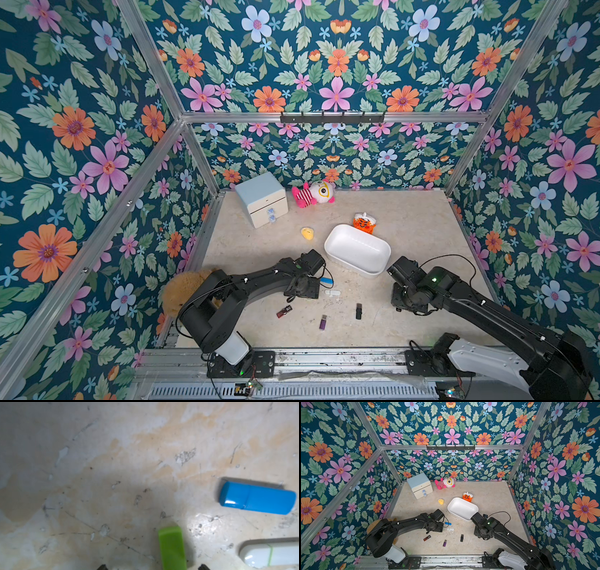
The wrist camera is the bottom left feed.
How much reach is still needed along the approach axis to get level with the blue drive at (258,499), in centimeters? About 1.2 centimeters along the axis.
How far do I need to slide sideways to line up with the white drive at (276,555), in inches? Roughly 3.7 inches to the right.
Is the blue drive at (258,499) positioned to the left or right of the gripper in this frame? I'd say right.
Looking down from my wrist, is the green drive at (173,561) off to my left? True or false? False
